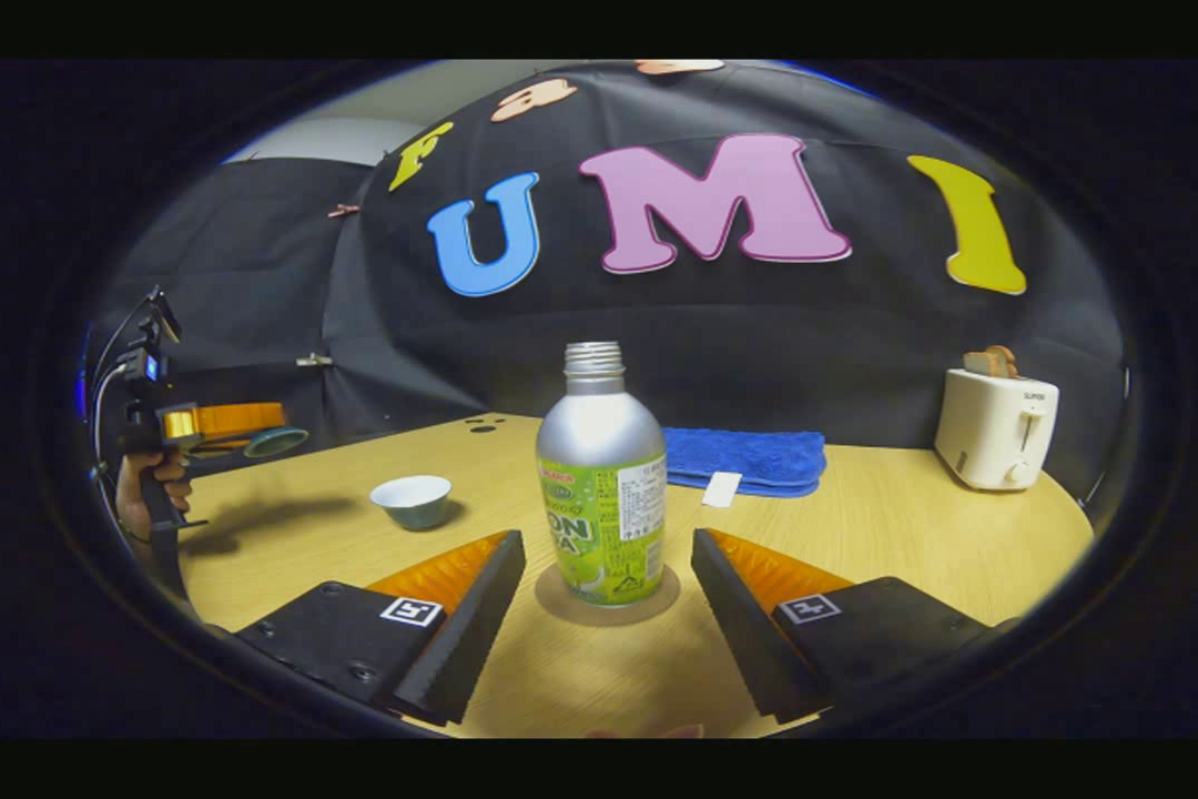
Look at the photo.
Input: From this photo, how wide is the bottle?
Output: 6.1 centimeters
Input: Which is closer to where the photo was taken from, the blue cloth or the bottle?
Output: the bottle
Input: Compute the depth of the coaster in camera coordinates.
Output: 17.8 centimeters
